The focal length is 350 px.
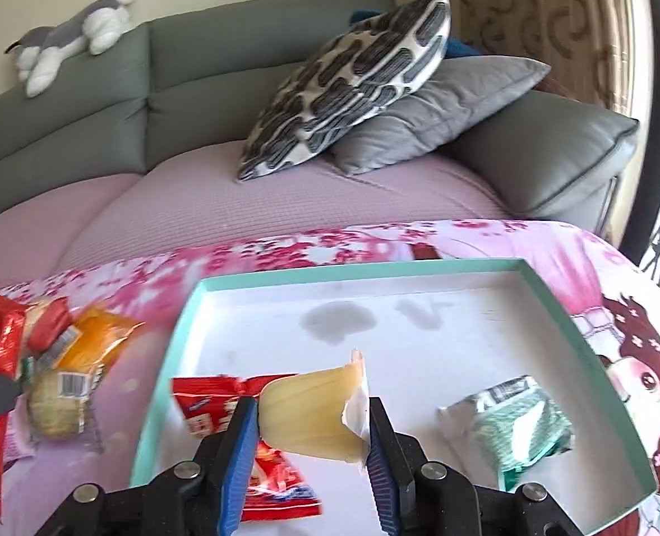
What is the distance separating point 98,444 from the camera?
0.17 metres

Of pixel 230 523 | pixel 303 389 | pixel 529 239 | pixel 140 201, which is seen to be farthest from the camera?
pixel 140 201

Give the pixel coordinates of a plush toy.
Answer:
(75, 32)

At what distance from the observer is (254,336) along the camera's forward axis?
25.5 centimetres

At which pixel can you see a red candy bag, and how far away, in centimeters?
(266, 475), 13.9 centimeters

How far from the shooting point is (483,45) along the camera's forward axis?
1000mm

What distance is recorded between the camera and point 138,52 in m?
0.82

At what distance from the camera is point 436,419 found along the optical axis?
0.19 m

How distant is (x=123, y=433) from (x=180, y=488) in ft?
0.57

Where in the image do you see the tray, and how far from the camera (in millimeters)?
[356, 270], 280 millimeters

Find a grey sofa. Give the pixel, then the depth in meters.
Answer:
(244, 49), 0.834 meters

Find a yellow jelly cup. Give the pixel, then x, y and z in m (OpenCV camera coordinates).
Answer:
(314, 413), at (-0.005, 0.046, 0.102)

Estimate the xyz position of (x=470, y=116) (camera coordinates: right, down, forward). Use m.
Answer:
(0.226, -0.248, 0.486)

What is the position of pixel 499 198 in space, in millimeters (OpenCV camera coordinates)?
(258, -111, 474)

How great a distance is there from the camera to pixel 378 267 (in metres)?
0.28

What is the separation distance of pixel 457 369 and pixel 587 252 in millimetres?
277

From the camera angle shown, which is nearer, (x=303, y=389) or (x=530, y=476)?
(x=303, y=389)

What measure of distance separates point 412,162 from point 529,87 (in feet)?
0.85

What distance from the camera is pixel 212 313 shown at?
27.5 cm

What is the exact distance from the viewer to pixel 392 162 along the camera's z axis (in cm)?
52.0

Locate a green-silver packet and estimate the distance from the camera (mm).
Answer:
(507, 424), 149 mm

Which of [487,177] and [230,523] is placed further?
[487,177]

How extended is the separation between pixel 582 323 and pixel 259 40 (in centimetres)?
100.8
